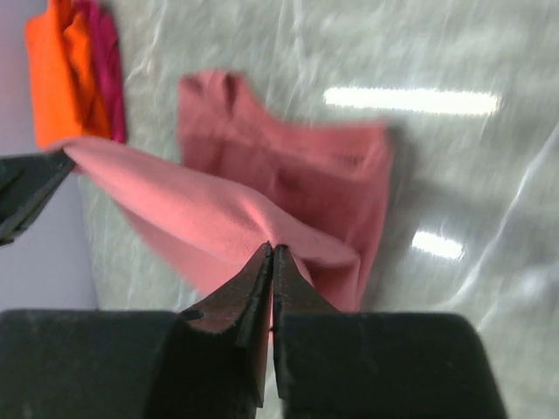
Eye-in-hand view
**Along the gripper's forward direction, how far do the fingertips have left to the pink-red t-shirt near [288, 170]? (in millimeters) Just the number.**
120

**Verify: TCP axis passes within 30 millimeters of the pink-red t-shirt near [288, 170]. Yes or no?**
no

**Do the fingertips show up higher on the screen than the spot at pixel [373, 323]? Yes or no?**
yes

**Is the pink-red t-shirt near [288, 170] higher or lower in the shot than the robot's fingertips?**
higher

